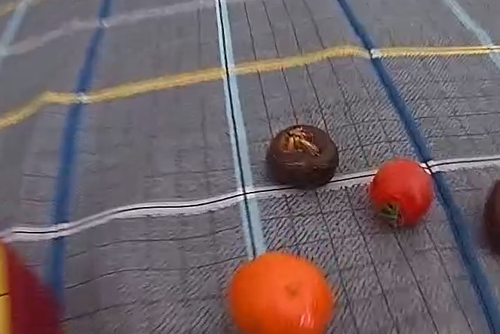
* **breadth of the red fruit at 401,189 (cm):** 3.1
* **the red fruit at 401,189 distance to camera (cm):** 20.8
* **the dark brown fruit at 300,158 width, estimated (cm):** 3.6
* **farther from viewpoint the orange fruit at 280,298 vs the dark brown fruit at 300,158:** dark brown fruit
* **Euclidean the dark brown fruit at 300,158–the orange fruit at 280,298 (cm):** 8.4
